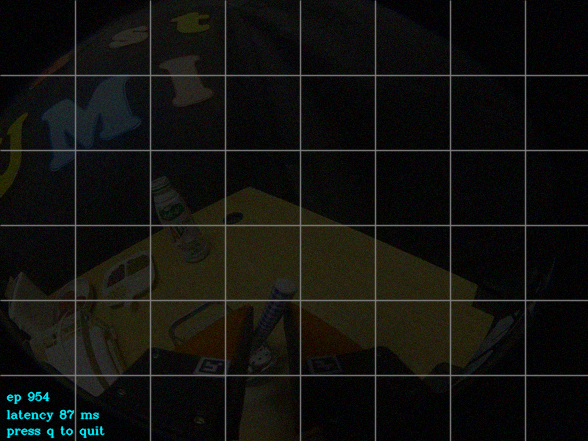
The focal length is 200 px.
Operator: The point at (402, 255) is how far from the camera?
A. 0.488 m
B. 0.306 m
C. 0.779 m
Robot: B. 0.306 m
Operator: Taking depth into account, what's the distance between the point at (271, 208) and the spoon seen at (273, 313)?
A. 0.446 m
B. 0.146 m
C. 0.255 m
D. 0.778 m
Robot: A. 0.446 m
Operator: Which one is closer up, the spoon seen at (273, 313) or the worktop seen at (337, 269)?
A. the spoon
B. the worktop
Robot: A. the spoon
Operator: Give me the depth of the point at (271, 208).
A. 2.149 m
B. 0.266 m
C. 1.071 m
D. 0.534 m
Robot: D. 0.534 m
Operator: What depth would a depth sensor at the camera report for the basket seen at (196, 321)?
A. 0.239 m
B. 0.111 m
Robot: A. 0.239 m
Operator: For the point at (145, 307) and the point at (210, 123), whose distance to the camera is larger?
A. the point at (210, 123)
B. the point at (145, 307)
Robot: A. the point at (210, 123)
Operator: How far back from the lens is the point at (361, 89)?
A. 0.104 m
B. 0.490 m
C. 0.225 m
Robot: B. 0.490 m
